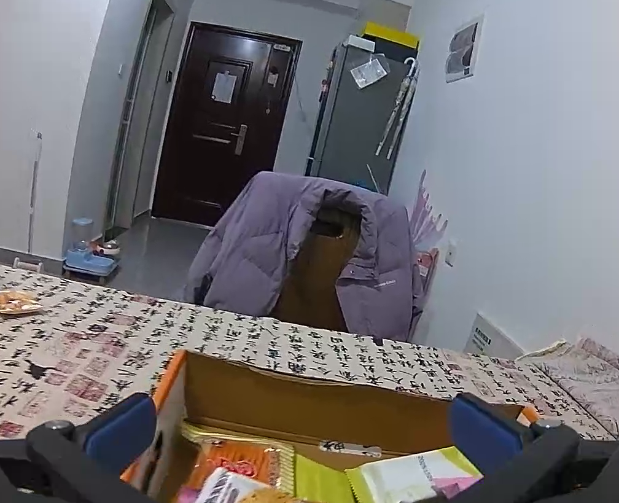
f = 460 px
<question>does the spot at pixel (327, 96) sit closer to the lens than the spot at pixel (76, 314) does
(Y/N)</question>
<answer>N</answer>
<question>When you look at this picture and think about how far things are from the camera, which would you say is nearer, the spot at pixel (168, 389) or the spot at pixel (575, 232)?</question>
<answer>The spot at pixel (168, 389)</answer>
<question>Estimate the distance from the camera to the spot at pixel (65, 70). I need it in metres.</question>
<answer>2.252m</answer>
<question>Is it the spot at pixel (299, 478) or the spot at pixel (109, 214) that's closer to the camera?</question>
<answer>The spot at pixel (299, 478)</answer>
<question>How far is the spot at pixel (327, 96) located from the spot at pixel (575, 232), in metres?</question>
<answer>2.197m</answer>
